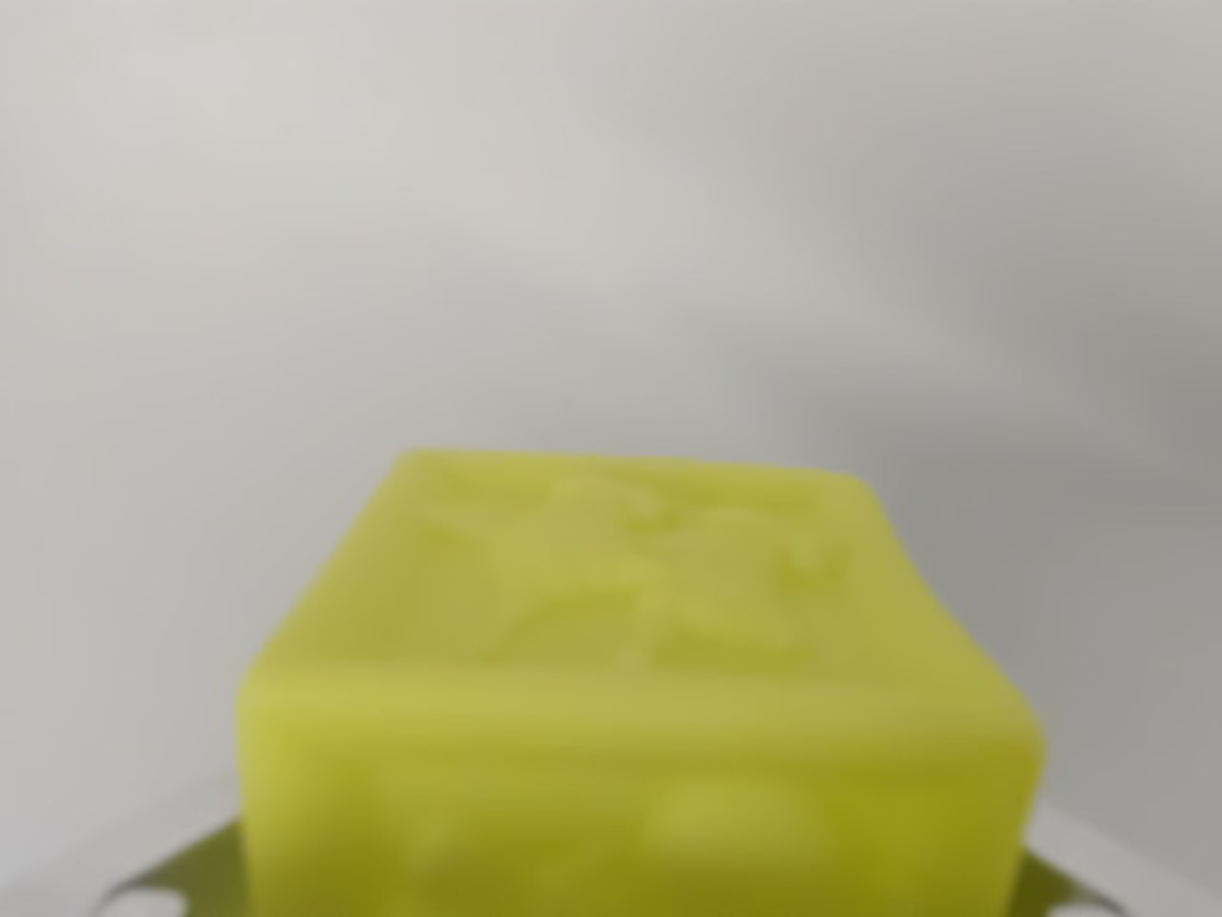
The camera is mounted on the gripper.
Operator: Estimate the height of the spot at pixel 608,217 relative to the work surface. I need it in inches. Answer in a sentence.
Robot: Its height is 0.0 inches.
